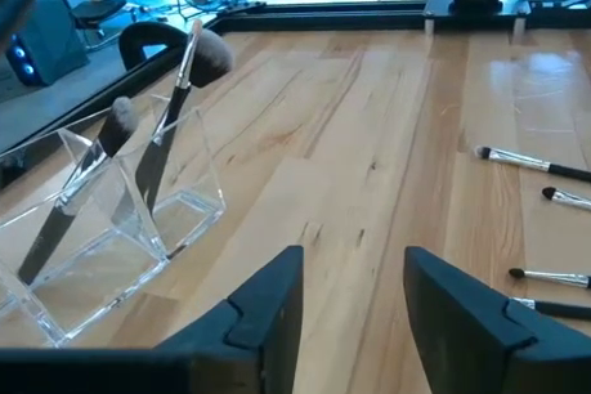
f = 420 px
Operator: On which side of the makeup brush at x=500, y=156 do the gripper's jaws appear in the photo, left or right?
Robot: left
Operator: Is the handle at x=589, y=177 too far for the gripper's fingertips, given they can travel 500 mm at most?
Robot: no
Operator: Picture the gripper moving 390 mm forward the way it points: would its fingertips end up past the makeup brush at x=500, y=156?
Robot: yes
